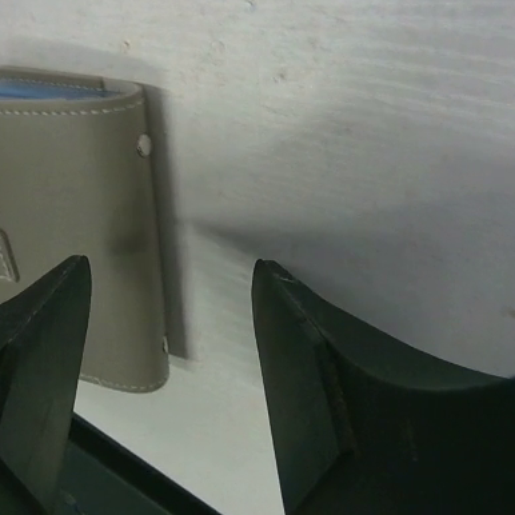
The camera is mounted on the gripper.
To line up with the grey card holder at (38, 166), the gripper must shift left.
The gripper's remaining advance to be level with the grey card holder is 0.022 meters.
